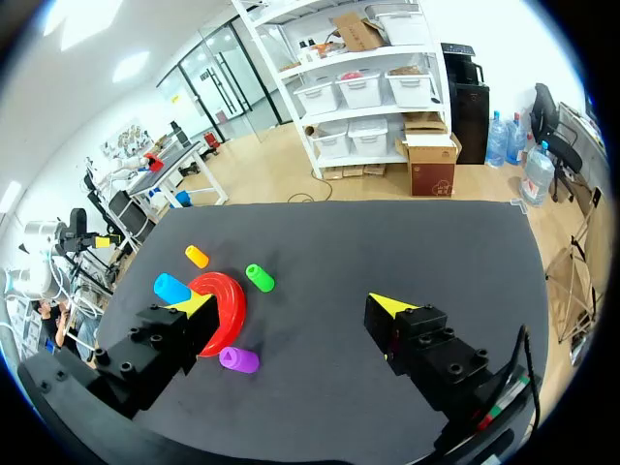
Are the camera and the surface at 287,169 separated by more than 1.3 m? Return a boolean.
true
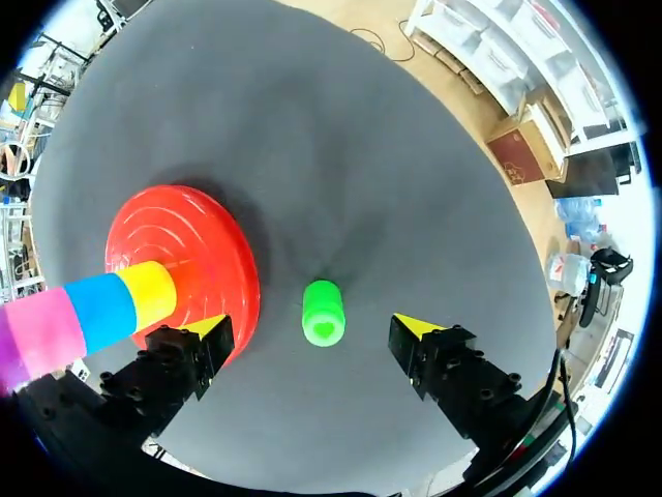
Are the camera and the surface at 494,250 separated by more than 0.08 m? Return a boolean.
true
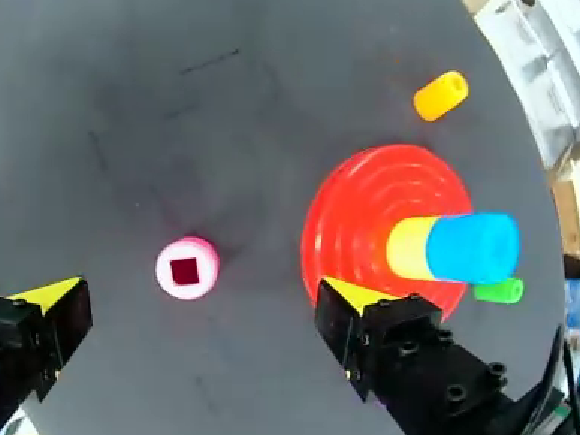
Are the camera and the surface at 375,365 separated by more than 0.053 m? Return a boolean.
true
